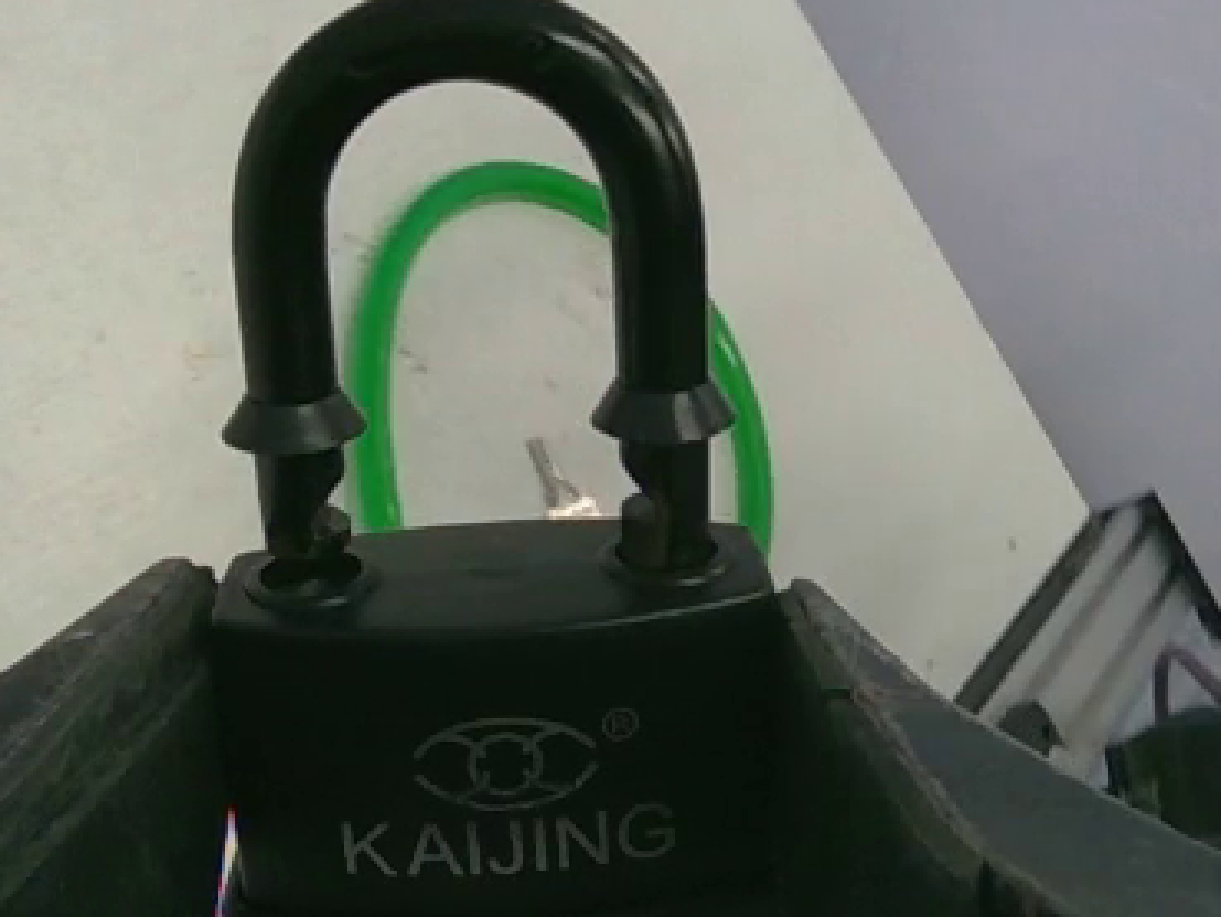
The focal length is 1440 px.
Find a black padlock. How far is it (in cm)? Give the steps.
Pixel: (491, 683)
Edges: (220, 595), (772, 595)
Size in pixels = 772 - 220 = 552 px
Physical size ≈ 5.0 cm
Depth = focal length · physical size / size in pixels = 1440 · 5.0 / 552 = 13.0 cm
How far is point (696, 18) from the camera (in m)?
0.654
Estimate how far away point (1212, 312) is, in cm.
71.3
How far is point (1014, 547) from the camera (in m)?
0.671
